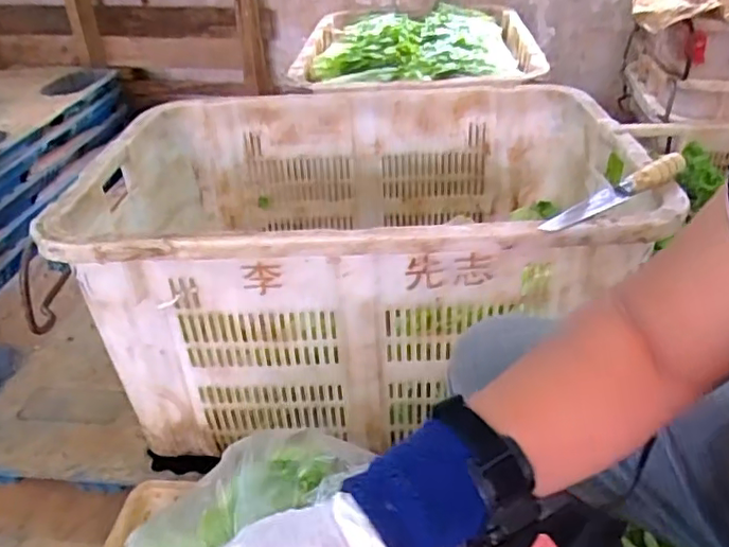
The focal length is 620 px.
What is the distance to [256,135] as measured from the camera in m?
1.000

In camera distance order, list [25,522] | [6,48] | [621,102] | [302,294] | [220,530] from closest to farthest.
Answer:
[220,530]
[302,294]
[25,522]
[621,102]
[6,48]

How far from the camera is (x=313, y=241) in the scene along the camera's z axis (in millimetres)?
596

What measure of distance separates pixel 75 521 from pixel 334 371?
51.6 cm

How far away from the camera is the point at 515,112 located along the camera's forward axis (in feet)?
3.238

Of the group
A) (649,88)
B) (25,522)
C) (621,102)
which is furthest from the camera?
(621,102)

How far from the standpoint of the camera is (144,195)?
0.884m

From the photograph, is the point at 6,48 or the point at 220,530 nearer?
the point at 220,530

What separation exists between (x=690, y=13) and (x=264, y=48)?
1115mm

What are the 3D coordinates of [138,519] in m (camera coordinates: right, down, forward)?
(-0.237, 0.258, 0.649)

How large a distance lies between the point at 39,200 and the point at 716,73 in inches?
56.18

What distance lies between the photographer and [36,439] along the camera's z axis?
873 millimetres

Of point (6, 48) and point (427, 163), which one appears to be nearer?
point (427, 163)

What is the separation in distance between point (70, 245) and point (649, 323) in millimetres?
521

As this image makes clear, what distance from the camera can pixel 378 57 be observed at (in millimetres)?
1146

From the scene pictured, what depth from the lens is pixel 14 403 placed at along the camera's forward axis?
0.930 meters

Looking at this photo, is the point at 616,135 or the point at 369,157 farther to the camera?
the point at 369,157

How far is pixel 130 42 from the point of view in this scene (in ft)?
5.644

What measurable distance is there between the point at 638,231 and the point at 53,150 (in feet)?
4.236

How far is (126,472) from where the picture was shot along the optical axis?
2.700 feet

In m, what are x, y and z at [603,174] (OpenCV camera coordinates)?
(0.335, -0.139, 0.869)

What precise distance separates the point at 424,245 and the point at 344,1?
139.7 cm

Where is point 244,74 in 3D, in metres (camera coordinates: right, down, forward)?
(-0.352, -0.582, 1.814)
